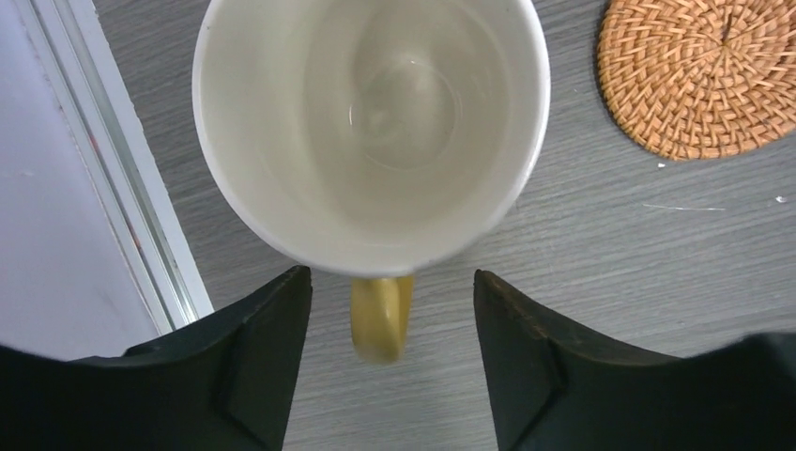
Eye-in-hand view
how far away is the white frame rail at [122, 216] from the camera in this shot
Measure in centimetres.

about 22.5 cm

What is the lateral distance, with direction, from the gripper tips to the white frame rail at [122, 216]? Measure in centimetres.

15.1 cm to the left

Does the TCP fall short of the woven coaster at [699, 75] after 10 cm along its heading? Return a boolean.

false

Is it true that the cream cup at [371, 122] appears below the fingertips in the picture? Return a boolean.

false

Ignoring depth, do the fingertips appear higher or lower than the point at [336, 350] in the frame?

higher

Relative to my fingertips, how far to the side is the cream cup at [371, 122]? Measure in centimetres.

1.0 cm to the left

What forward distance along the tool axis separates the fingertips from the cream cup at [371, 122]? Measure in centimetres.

about 7.8 cm

